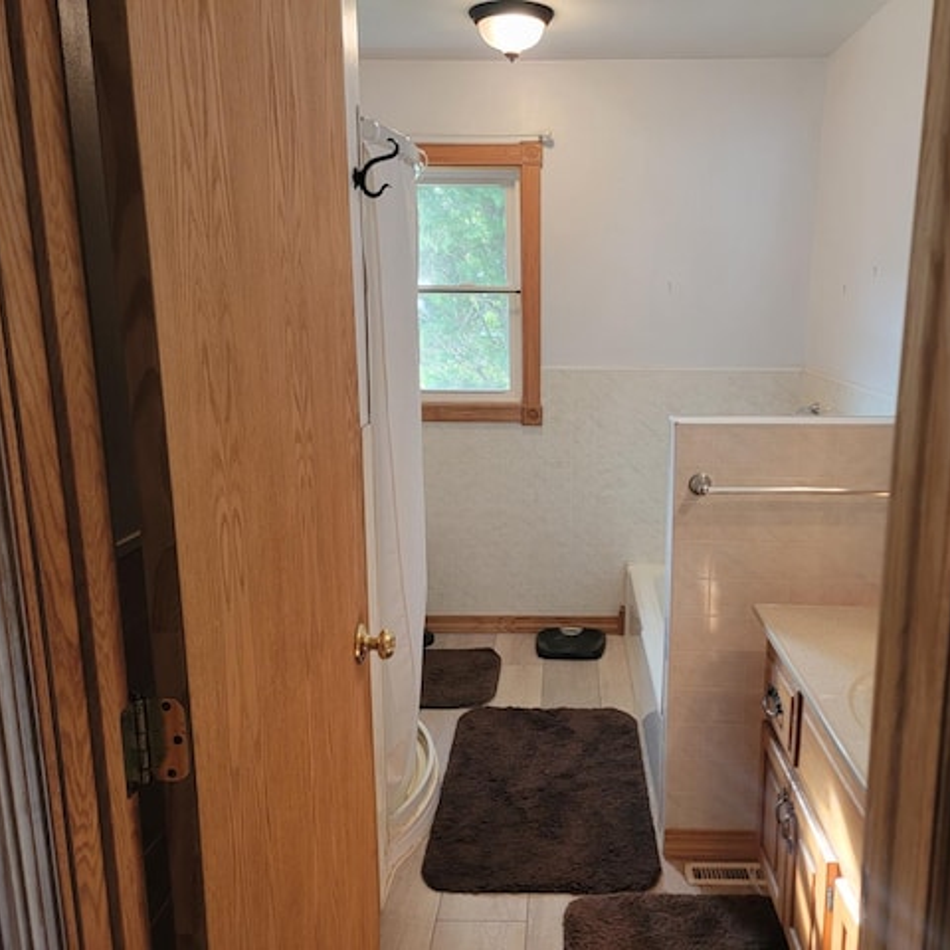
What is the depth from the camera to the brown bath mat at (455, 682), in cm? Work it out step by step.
Opposite edges: (421, 678), (500, 678)
True size across the line of sight ≈ 32.9 cm
Size in the image = 500 - 421 = 79 px
Focal length ≈ 800 px
Depth = focal length × true size / size in the image = 800 × 32.9 / 79 = 333.2 cm
